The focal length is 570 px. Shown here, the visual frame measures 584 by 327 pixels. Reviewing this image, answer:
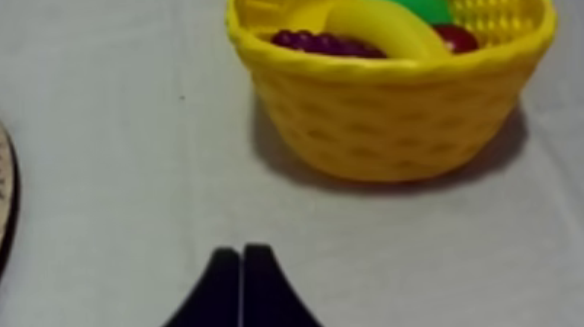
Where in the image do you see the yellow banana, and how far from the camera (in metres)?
(387, 26), 0.331 metres

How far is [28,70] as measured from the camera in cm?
42.8

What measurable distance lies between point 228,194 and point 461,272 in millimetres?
142

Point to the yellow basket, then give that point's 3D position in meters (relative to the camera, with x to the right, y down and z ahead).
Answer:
[387,102], at (0.045, -0.028, 0.262)

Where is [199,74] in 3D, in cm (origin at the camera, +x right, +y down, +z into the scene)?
(-6.7, -6.5, 40.7)

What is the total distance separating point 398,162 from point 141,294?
157mm

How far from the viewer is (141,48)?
1.417 feet

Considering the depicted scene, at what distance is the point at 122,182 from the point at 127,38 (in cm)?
15.5

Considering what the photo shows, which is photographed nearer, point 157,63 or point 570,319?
point 570,319

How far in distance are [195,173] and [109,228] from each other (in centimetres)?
6.3

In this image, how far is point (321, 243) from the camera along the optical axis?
1.011 feet

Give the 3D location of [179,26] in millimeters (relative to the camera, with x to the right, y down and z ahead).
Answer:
(-92, -112, 447)

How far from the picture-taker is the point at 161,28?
44.8 cm

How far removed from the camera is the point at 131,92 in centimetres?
40.0

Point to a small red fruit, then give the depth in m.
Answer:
[458,38], 0.347 m

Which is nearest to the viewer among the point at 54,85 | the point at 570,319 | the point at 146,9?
the point at 570,319

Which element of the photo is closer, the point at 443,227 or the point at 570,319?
the point at 570,319

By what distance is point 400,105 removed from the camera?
0.263 meters

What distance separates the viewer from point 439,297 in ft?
0.922

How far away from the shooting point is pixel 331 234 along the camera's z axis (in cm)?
31.1
